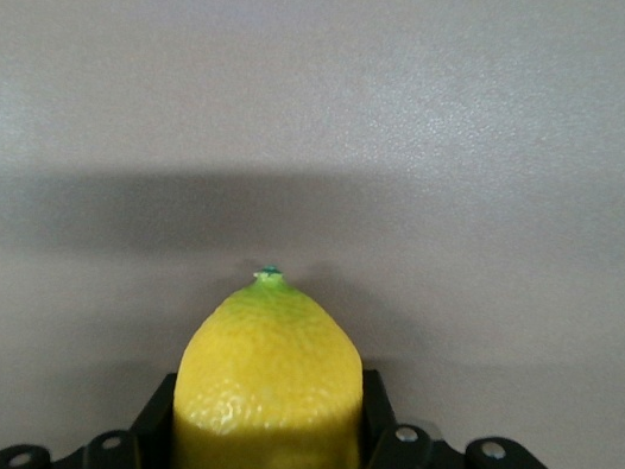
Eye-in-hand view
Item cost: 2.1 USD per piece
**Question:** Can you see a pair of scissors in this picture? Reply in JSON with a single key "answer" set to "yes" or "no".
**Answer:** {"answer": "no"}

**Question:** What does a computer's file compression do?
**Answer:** It encodes a file's data in a more compact form so it takes up less storage space.

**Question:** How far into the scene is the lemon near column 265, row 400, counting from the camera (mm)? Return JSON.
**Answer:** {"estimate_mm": 110}

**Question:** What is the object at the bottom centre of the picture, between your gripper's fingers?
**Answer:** a yellow lemon

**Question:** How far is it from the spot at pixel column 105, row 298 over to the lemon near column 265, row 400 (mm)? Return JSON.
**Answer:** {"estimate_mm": 88}

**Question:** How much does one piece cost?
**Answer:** 2.1 USD

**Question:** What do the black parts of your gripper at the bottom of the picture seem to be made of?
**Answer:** black plastic

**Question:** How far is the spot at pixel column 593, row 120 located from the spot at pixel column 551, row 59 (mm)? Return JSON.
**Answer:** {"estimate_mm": 25}

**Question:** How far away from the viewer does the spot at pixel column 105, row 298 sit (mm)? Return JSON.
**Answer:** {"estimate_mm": 167}

